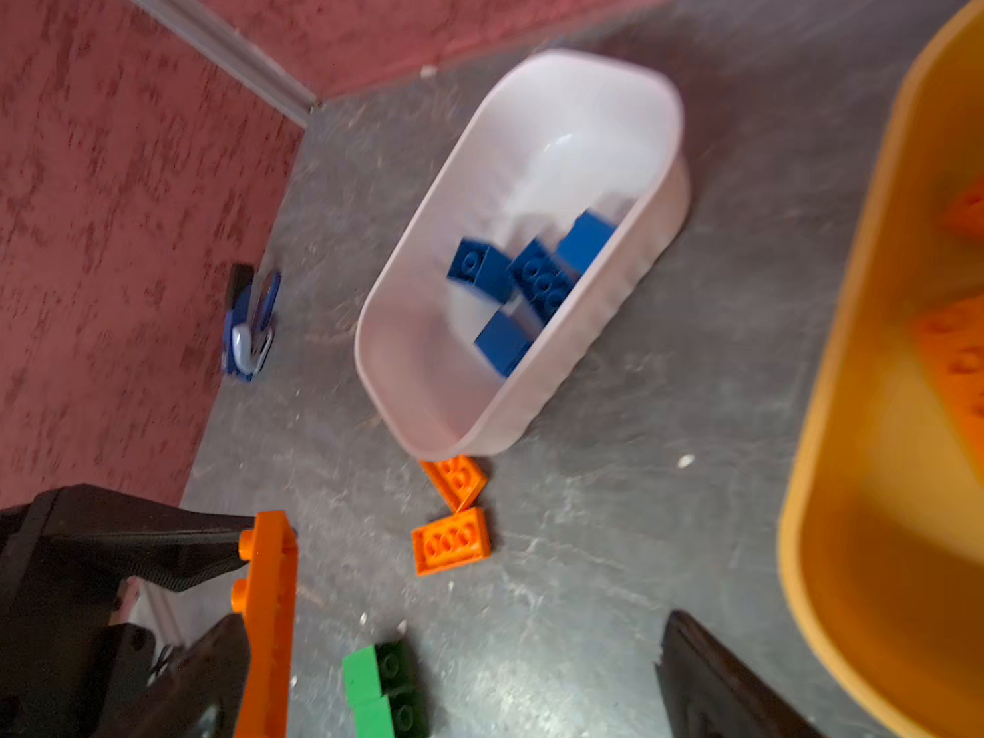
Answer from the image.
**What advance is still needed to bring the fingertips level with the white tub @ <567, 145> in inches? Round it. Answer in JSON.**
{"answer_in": 12}

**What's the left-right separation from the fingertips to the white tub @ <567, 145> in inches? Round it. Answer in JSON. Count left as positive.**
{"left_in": -4}

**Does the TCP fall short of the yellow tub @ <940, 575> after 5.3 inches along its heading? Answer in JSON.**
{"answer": false}

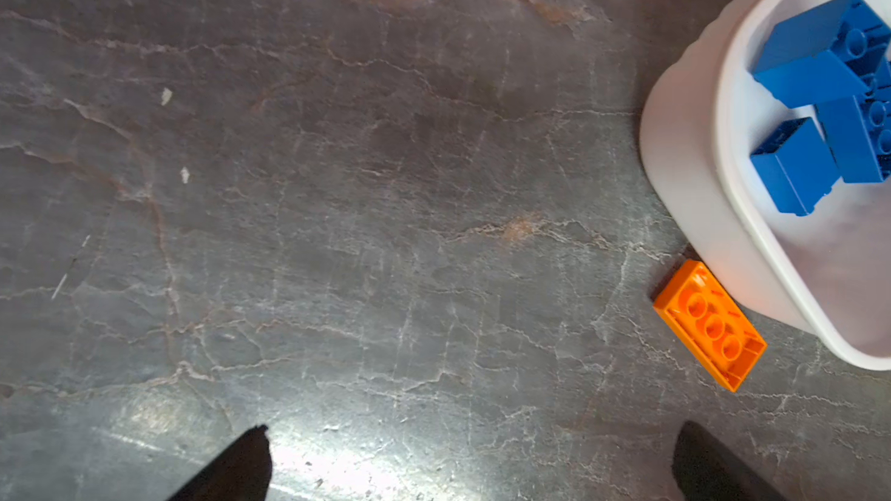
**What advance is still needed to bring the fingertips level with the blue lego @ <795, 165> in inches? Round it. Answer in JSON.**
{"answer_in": 6}

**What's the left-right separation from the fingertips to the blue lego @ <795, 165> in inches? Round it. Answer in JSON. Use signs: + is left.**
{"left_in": -7}

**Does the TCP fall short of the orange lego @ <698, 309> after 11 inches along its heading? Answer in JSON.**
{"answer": false}

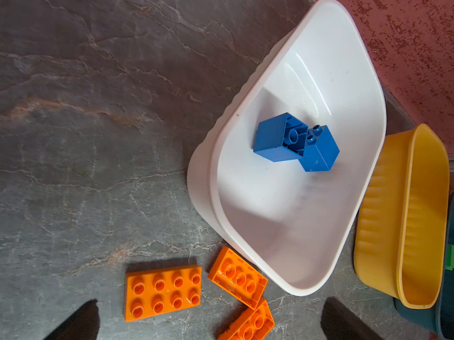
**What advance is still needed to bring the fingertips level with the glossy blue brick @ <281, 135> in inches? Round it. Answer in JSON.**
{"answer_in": 6}

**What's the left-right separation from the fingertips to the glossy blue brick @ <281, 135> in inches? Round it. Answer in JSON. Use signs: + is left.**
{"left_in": -3}

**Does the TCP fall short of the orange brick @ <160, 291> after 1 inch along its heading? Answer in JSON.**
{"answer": true}

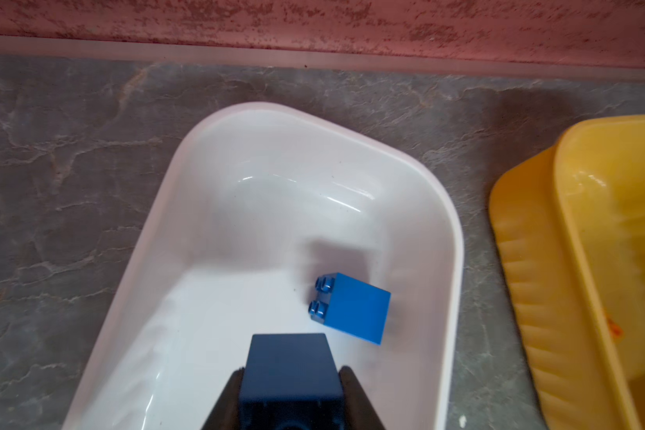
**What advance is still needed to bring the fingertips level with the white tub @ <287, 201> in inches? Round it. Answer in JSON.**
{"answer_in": 5}

